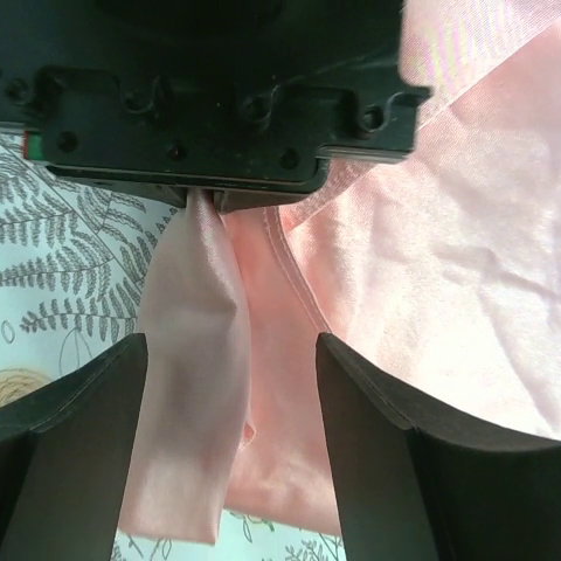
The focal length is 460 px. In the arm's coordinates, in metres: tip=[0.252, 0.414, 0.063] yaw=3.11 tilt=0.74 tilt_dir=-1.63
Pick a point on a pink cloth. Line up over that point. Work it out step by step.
Pink cloth: pixel (456, 262)
Going straight down, the gripper lands at: (229, 333)
Gap right in the picture: about 0.094 m
Gap up in the picture: about 0.024 m
Picture right, in the arm's axes = (cos(yaw), sin(yaw)) = (cos(3.11), sin(3.11)) = (-1.000, 0.032)
Picture up, in the arm's axes = (-sin(yaw), cos(yaw)) = (-0.032, -1.000)
Move = gap right * picture right + gap up * picture up = 0.094 * (-1.000, 0.032) + 0.024 * (-0.032, -1.000) = (-0.095, -0.021) m
Goal = tip + move = (0.252, 0.414) + (-0.095, -0.021) = (0.157, 0.393) m
Length of the move = sqrt((-0.095)^2 + (-0.021)^2) = 0.097 m
Lined up before moving (within 0.02 m)? 0.097 >= 0.02, so no
